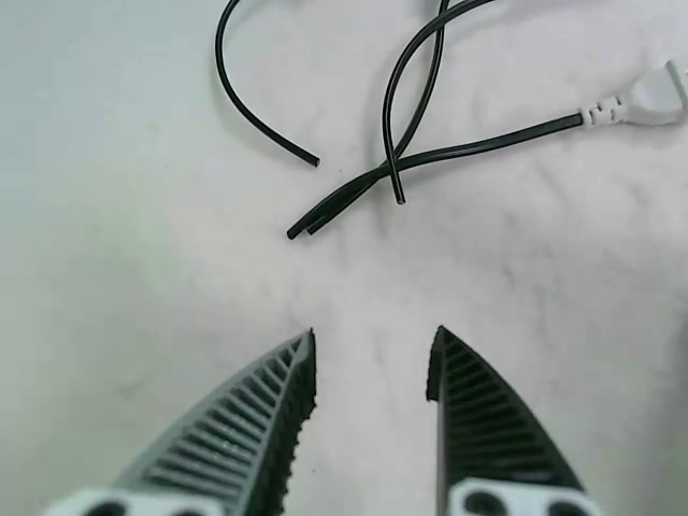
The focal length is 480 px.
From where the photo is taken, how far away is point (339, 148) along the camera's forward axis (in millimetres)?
214

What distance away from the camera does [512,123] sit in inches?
7.91

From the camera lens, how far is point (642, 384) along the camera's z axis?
169 mm

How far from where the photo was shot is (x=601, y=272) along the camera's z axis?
181 mm

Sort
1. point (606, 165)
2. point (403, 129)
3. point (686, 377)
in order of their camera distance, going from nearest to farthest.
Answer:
point (686, 377), point (606, 165), point (403, 129)

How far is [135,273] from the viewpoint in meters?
0.219

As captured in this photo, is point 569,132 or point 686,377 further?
point 569,132

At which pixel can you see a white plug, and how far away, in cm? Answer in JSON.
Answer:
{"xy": [645, 102], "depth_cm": 18.3}

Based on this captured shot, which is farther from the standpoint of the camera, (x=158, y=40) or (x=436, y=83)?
(x=158, y=40)

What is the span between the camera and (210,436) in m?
0.089

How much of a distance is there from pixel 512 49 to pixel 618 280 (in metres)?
0.106

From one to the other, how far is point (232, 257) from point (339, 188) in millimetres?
56

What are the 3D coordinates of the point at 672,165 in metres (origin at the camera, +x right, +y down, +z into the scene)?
(0.124, -0.035, 0.185)

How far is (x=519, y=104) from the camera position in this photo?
202 mm

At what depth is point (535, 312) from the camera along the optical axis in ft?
0.597

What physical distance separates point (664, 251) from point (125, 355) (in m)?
0.219

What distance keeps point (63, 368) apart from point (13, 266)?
0.196ft

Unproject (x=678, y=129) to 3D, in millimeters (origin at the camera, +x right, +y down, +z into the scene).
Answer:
(129, -49, 187)
